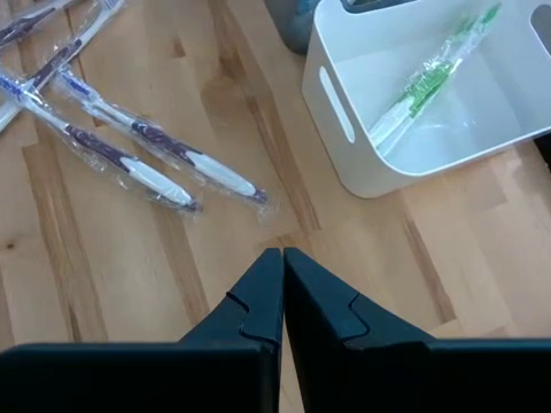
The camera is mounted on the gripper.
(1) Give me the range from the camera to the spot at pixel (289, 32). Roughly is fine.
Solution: Approx. 31 centimeters
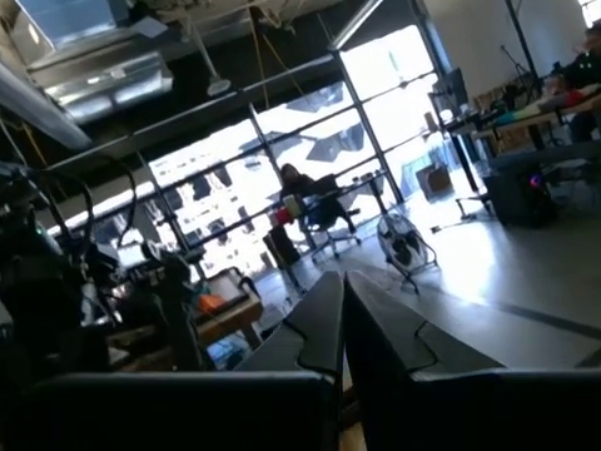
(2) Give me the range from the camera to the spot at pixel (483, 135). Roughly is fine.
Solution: Approx. 366 centimeters
